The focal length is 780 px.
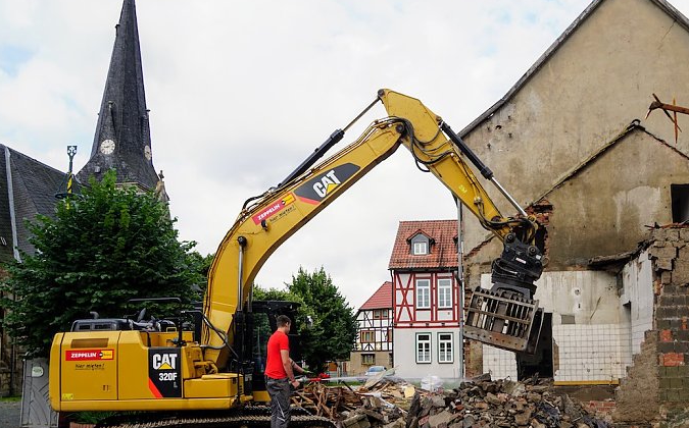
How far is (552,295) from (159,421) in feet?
26.7

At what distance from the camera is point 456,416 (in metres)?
10.5

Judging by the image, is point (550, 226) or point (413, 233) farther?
point (413, 233)

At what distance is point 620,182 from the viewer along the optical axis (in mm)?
15316

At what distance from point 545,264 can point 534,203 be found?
1253 mm

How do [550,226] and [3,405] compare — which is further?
[3,405]

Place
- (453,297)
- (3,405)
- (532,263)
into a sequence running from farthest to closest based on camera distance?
(453,297) > (3,405) > (532,263)

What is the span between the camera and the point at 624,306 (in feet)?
47.2

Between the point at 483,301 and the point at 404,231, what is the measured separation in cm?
3557

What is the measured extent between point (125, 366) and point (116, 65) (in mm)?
42195

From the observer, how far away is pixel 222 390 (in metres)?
10.2

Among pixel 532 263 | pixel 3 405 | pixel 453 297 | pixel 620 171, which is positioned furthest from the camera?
pixel 453 297

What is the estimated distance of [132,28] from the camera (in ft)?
166

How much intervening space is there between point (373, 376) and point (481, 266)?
3.55 meters

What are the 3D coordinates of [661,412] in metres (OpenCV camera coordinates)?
(5.00, 3.13, 12.09)

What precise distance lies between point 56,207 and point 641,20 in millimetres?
13643

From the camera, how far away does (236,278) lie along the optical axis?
10.9 m

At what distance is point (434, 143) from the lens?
11446mm

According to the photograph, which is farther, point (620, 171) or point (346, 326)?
point (346, 326)

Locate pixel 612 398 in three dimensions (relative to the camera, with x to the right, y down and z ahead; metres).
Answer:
(4.63, 3.20, 13.27)

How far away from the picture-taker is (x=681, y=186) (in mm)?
15520

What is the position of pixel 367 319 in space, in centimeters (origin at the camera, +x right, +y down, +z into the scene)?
(181, 813, 5988)

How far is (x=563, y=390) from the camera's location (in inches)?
557
